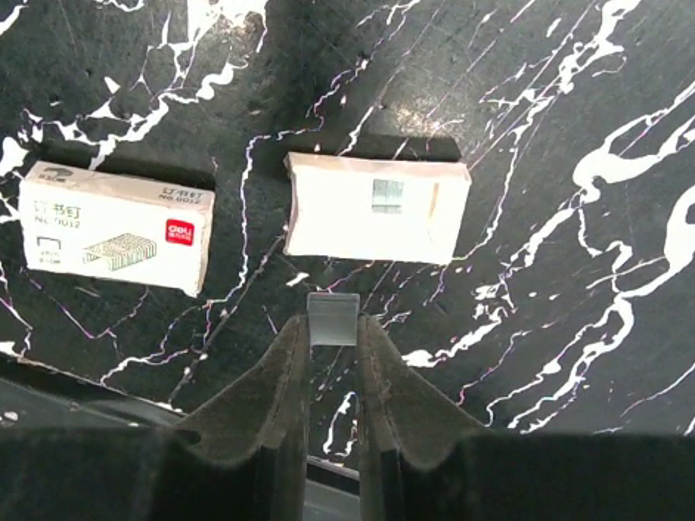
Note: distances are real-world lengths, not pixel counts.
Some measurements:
Prompt: Straight-line distance, the spot at (242, 55) to the spot at (633, 14)? Use a full sentence.
Response: The spot at (242, 55) and the spot at (633, 14) are 11 cm apart.

Prompt: Straight-line distance, the spot at (254, 31) to the spot at (43, 204)? Use a full sentence.
Response: The spot at (254, 31) and the spot at (43, 204) are 8 cm apart.

Prompt: Straight-line distance, the spot at (322, 486) to the spot at (289, 374)? Use a full sentence.
Response: The spot at (322, 486) and the spot at (289, 374) are 21 cm apart.

Prompt: Is the separation between the spot at (254, 31) and the camera under 40 cm? (yes/no)
Response: Yes.

Prompt: Between the spot at (322, 486) and the spot at (633, 14), what's closest to the camera? Use a full sentence.
Response: Of the spot at (322, 486) and the spot at (633, 14), the camera is closer to the spot at (633, 14).

Prompt: Along the viewing direction, how far away is the spot at (242, 55)? Tell me briefly.
Response: The spot at (242, 55) sits 16 cm from the camera.

Prompt: So how far away from us is the spot at (289, 374) in this picture? Use a full sentence.
Response: Along the camera's viewing axis, the spot at (289, 374) is 10 cm out.

